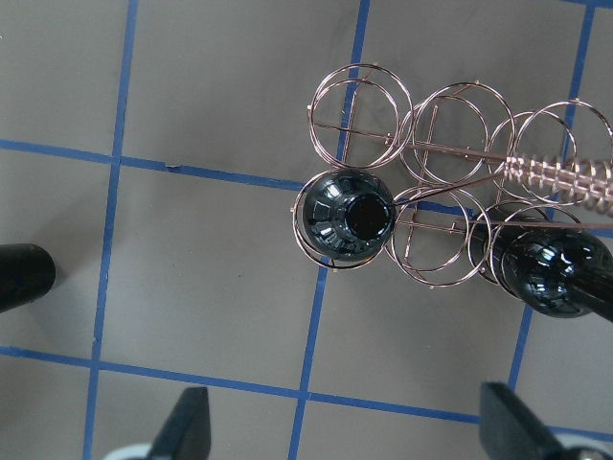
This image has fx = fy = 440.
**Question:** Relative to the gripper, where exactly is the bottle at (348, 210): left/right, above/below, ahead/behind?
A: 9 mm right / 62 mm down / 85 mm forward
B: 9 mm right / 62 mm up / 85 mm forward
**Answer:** B

